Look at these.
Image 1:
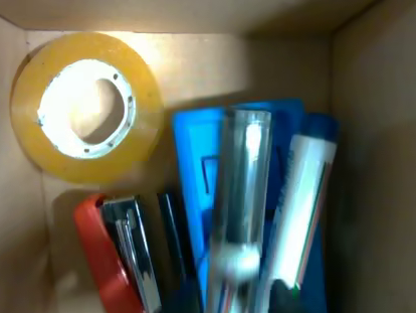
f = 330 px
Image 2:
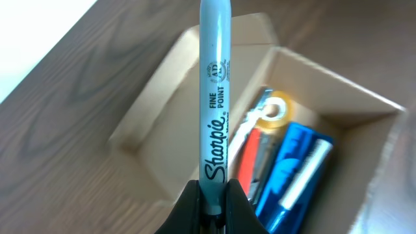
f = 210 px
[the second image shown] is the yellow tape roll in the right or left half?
right
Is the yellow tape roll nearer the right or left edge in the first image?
left
